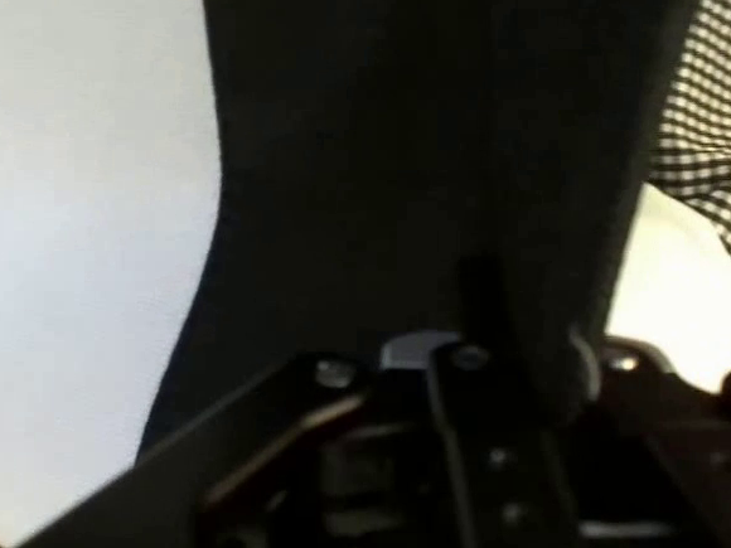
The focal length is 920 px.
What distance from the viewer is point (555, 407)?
0.13 meters

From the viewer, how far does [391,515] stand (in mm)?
126

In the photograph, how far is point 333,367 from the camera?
122mm

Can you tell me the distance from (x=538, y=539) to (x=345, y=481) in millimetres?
40

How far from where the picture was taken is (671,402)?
119mm

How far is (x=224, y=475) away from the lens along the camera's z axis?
0.10 metres

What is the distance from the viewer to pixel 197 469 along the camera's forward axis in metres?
0.10

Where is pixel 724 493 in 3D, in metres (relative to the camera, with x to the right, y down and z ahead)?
(0.036, 0.022, 0.095)

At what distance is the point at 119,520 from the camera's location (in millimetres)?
94

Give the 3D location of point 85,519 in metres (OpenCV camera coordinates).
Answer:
(-0.029, 0.025, 0.094)

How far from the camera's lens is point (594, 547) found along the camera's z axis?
97 mm

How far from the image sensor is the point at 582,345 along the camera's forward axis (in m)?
0.13

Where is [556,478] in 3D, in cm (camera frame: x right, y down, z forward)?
(1.9, 2.1, 9.7)
